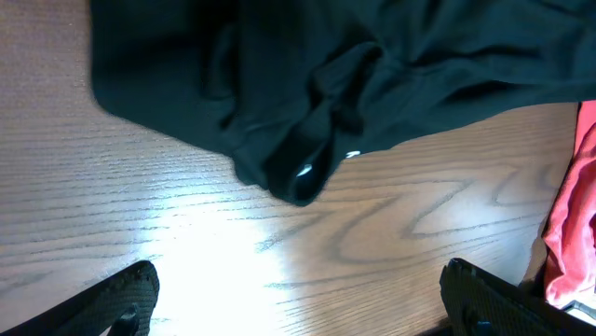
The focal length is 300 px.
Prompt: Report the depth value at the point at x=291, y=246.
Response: 278 millimeters

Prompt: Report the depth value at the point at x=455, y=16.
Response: 283 millimeters

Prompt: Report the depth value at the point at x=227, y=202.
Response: 244 millimeters

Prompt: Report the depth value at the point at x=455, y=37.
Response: 284 millimeters

